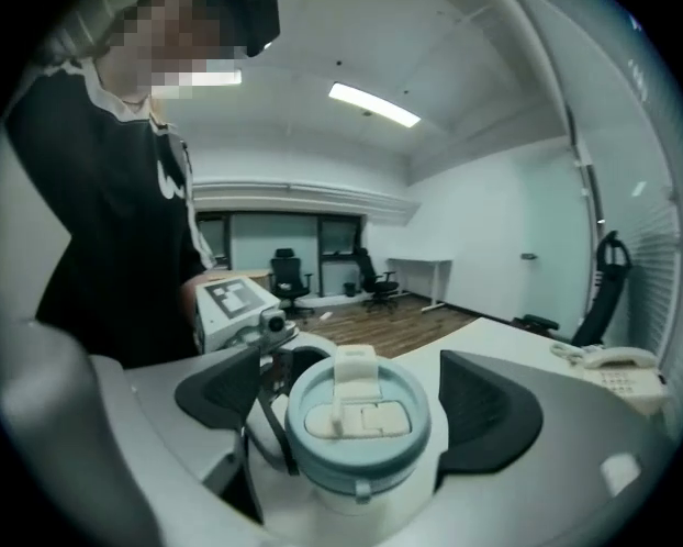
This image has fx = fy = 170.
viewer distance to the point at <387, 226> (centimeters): 331
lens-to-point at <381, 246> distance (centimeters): 332
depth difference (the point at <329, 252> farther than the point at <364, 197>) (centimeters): 68
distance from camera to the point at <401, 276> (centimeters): 357
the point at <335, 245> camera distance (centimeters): 342
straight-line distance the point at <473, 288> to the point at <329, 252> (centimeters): 267
